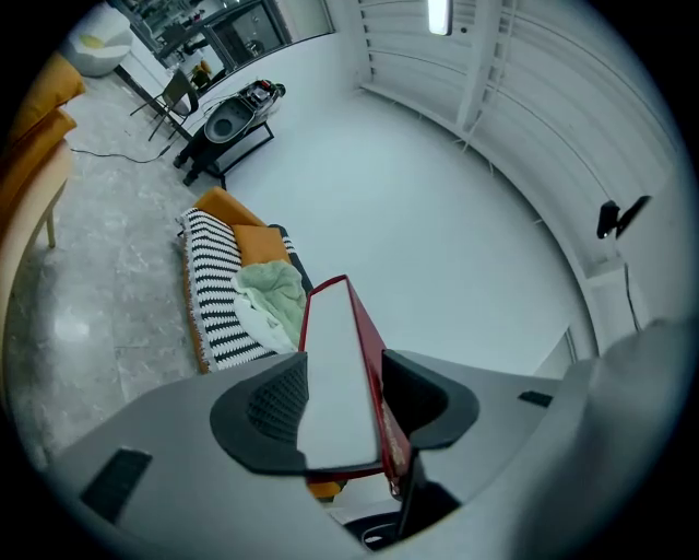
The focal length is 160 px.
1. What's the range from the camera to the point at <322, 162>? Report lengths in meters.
approx. 1.52 m
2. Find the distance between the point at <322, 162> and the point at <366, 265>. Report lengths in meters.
approx. 1.22 m
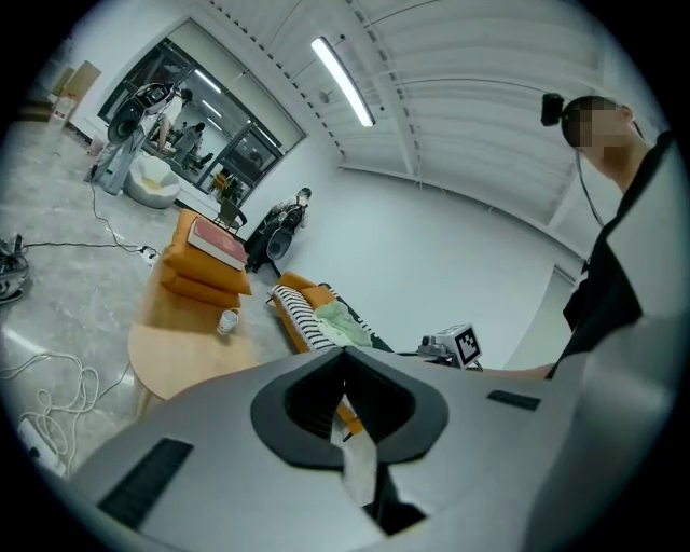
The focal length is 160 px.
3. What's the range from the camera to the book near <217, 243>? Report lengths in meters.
approx. 0.55 m
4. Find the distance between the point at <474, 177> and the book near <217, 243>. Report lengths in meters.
approx. 2.50 m
